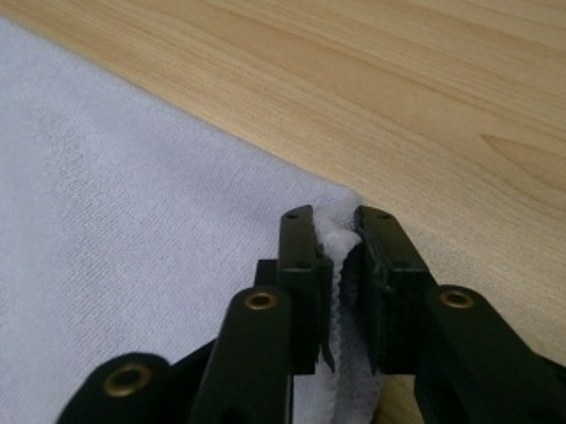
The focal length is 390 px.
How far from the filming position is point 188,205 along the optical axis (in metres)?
0.112

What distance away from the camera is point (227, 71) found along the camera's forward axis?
15.1cm

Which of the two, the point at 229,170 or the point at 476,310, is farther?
the point at 229,170

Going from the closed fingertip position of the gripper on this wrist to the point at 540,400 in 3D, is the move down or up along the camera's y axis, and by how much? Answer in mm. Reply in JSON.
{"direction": "down", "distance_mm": 17}

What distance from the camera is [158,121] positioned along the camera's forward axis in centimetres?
13.0

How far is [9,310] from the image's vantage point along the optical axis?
0.103 meters

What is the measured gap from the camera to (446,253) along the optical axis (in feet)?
0.368

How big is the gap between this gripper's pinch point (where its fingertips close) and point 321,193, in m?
0.014

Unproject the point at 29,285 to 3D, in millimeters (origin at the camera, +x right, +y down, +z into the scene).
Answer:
(-68, 20, 106)

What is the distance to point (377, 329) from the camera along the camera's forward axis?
0.241 ft

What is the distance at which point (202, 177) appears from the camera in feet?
0.377

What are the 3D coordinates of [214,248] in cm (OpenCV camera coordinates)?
(-1.8, 1.0, 10.2)

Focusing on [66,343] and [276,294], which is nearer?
[276,294]

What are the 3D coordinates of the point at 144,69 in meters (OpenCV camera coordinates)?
(-0.056, -0.058, 0.158)

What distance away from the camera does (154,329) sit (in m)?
0.095

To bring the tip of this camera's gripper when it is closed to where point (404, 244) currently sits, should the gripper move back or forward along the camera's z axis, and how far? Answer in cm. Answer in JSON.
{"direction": "back", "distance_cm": 3.2}

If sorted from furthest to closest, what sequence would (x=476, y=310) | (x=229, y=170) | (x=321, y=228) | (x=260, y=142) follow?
(x=260, y=142), (x=229, y=170), (x=321, y=228), (x=476, y=310)

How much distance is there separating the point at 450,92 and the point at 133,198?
0.113 meters

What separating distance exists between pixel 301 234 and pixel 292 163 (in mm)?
43

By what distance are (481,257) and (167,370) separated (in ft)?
0.306

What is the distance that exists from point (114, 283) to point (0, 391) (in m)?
0.034

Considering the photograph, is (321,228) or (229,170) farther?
(229,170)

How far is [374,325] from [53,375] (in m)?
0.076

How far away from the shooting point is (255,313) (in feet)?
0.211

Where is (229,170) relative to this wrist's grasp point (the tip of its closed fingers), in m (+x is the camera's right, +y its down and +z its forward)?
(-0.030, -0.019, 0.001)

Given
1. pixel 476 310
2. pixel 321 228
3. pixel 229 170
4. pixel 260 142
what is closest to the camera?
pixel 476 310

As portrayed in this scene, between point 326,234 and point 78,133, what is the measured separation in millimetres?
98
